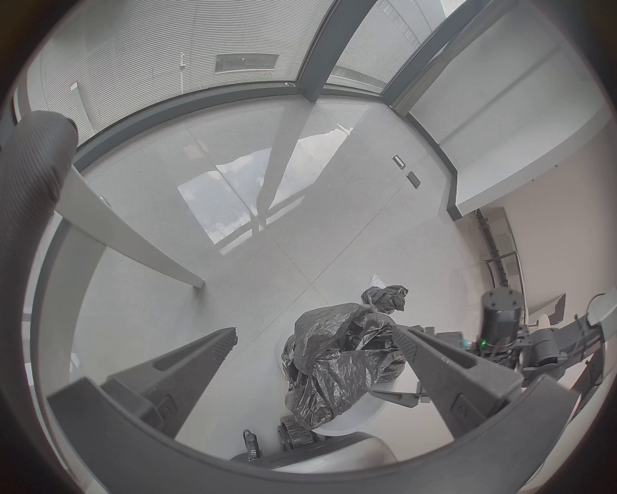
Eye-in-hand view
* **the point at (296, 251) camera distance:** 52.3 centimetres
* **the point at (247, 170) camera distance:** 54.0 centimetres
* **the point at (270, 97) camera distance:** 73.0 centimetres
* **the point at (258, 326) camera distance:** 41.2 centimetres
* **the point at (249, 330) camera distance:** 40.0 centimetres
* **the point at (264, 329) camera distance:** 41.6 centimetres
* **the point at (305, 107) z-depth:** 81.7 centimetres
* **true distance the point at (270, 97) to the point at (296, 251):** 90.8 centimetres
